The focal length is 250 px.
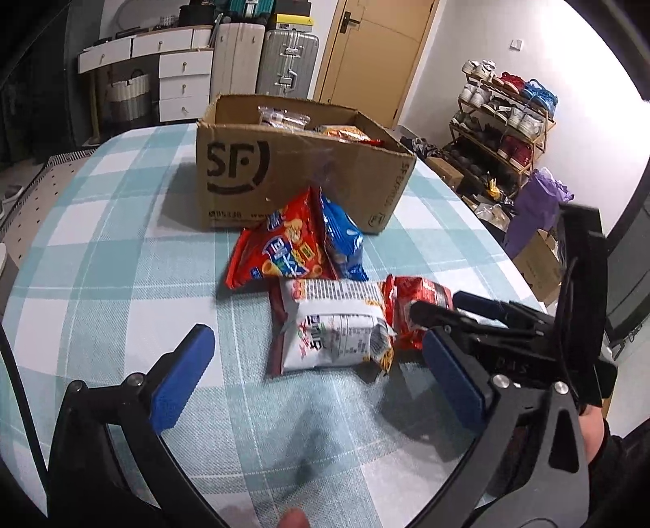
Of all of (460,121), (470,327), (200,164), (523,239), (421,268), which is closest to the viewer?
(470,327)

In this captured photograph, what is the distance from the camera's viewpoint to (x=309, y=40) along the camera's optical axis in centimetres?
146.3

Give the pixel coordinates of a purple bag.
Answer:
(536,207)

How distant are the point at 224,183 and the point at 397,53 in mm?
3063

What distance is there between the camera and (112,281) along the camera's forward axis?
0.21 metres

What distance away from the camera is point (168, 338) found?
0.19 metres

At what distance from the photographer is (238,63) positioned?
1.46 meters

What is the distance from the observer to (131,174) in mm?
336

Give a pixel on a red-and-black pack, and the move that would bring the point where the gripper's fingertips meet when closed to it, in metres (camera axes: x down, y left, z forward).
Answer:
(401, 297), offset (0.012, -0.092, 0.134)

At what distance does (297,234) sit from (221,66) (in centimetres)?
202.5

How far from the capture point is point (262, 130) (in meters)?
0.21

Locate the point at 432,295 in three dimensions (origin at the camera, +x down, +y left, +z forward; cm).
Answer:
(4.4, -12.4, 25.4)

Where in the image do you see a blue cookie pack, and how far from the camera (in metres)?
[343, 244], 0.235 metres

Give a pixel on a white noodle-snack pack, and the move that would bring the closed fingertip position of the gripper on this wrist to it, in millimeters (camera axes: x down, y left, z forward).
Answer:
(337,329), offset (22, -14, 56)

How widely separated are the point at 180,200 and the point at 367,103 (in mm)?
2940

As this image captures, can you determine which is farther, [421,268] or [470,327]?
[421,268]

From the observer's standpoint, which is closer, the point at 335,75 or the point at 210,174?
the point at 210,174

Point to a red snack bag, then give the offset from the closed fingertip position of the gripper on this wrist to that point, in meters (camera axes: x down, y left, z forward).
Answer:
[276,248], offset (-0.041, 0.036, 0.084)

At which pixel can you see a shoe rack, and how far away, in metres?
[508, 122], 1.271 metres

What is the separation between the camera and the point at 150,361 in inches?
6.67

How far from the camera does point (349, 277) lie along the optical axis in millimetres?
282

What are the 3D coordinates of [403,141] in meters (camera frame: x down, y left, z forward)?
(-1.165, -0.861, 2.272)

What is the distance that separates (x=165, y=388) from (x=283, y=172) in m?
0.23
